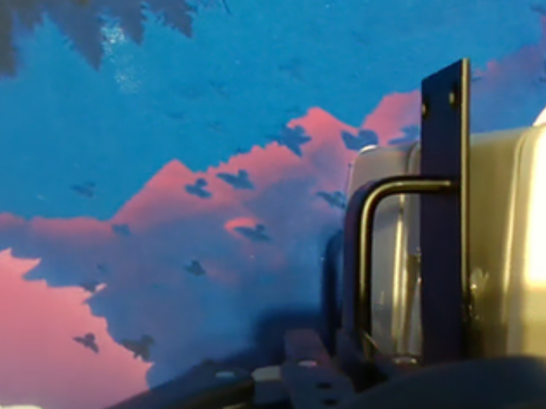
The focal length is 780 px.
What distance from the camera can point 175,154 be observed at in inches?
15.14

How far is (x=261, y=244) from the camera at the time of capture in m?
0.392

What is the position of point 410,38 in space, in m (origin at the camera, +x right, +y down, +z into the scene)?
(0.069, -0.083, 0.397)

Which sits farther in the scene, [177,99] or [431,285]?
[177,99]

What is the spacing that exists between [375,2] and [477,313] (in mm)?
213

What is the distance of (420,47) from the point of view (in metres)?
0.398

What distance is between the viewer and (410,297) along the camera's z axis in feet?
0.949

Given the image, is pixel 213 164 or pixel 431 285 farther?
pixel 213 164

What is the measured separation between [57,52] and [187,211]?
10.2cm

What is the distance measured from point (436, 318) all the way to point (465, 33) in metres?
0.206

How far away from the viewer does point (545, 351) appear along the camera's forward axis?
0.206 m

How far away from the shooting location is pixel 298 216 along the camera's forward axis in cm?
39.4

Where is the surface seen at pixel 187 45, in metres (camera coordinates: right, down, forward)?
(-0.042, -0.079, 0.383)

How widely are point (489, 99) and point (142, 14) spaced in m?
0.179

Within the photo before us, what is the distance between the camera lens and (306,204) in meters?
0.394

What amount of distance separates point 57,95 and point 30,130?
2.2 cm

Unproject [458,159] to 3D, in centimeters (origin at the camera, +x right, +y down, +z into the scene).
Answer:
(5.2, -1.3, 22.6)

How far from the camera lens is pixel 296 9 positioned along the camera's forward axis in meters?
0.389

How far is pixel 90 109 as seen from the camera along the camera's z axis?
0.378 metres

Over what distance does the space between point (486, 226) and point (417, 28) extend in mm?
199
